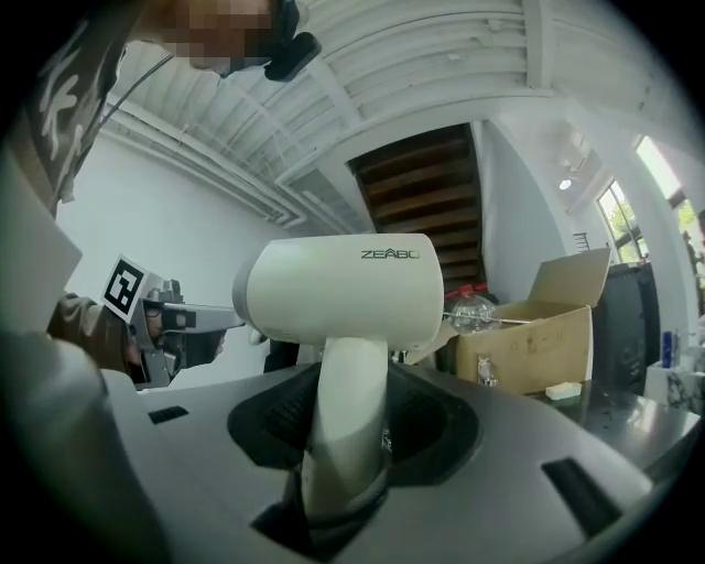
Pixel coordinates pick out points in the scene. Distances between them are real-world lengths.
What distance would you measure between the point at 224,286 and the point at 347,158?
1.906 meters

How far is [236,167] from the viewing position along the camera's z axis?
1.329 metres

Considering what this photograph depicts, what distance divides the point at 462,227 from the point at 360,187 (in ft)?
4.240

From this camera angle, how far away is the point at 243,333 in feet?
5.551

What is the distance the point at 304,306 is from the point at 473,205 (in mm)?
2191

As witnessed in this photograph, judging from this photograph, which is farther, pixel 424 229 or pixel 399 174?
pixel 424 229

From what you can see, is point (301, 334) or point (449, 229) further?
point (449, 229)

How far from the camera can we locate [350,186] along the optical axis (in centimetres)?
178.0

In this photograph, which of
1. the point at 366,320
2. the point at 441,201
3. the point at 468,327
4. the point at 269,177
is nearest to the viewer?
the point at 366,320

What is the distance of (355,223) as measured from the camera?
2.837m

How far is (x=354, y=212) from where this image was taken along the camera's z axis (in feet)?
8.377

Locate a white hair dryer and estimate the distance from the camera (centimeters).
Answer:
(346, 289), 8.8 centimeters

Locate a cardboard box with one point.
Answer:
(540, 332)

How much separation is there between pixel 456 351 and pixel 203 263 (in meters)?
2.257

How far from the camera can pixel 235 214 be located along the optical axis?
1.776m

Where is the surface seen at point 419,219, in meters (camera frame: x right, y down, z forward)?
(0.785, -0.742, 1.857)

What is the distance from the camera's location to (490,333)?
476mm

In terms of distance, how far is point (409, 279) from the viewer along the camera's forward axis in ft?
0.278

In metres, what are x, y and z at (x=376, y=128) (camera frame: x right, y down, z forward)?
(0.187, -1.278, 1.091)
